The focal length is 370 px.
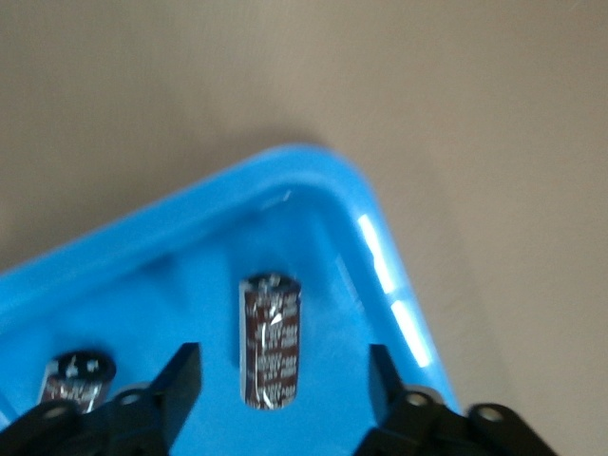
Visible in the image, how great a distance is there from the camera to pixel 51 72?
164 millimetres

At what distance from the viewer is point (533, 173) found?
19.4 centimetres

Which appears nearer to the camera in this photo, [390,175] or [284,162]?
[284,162]

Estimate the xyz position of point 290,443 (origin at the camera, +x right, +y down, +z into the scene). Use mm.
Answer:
(-10, 124, 215)

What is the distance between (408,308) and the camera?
173 millimetres

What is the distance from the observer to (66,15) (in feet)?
0.524

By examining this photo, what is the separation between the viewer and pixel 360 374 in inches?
8.26

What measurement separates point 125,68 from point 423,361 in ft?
0.642

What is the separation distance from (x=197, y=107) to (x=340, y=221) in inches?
3.39

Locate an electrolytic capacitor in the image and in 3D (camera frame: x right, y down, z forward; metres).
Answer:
[270, 340], at (-0.018, 0.053, 0.179)

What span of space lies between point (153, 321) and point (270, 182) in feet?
0.333

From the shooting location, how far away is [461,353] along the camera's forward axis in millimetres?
214

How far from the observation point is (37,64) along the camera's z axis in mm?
163

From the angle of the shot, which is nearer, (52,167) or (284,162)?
(284,162)

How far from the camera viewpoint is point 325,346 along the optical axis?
0.669ft

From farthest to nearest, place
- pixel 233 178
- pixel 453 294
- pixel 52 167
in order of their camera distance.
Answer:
pixel 453 294, pixel 52 167, pixel 233 178

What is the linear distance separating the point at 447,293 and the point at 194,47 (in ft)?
0.592

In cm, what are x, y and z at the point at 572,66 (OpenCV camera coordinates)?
(13.3, -8.3, 18.3)
